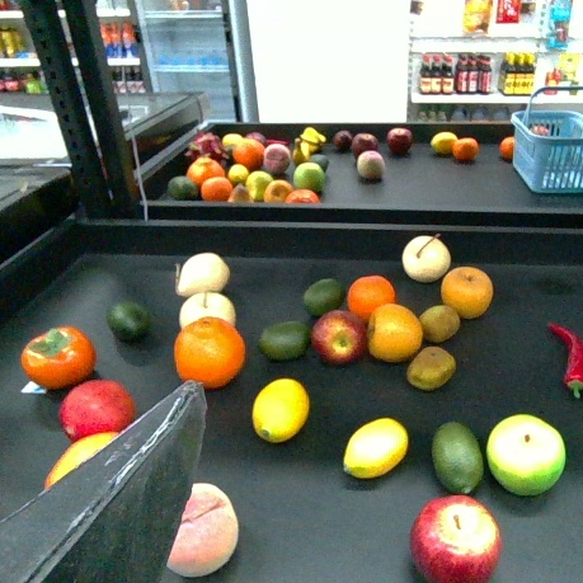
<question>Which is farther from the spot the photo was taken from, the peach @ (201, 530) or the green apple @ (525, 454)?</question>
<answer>the green apple</answer>
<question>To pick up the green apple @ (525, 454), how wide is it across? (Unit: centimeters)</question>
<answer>8.6 centimeters</answer>
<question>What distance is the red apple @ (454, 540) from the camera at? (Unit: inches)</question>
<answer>17.8 inches</answer>
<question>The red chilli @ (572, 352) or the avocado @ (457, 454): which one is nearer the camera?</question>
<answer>the avocado</answer>
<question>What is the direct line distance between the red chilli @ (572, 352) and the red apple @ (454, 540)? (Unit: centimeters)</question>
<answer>38.6 centimeters</answer>
